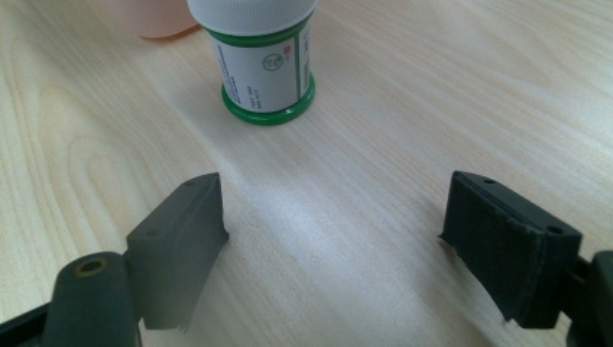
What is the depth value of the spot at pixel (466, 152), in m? about 0.120 m
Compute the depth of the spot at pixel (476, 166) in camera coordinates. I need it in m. about 0.117 m
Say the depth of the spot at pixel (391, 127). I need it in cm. about 12.7 cm
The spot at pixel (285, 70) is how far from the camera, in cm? about 11.3 cm
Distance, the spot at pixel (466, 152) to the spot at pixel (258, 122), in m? about 0.082 m
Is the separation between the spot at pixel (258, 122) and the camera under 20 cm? yes
